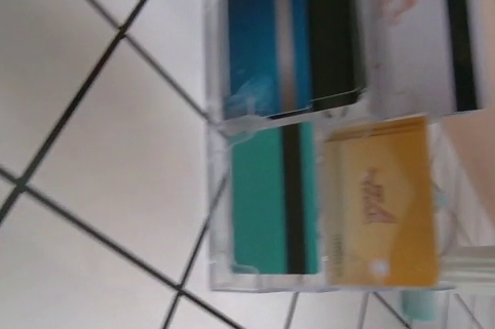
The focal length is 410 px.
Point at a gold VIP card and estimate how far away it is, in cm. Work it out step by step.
Position in the image: (376, 164)
Edges: (374, 124), (383, 285)
Span in the image = sqrt((383 - 374)^2 + (285 - 124)^2) = 161 px
Physical span: about 9.2 cm
Depth = focal length * physical span / span in the image = 410 * 9.2 / 161 = 23.4 cm
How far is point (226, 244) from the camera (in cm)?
24.2
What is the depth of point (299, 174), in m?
0.23
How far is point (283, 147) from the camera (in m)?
0.23
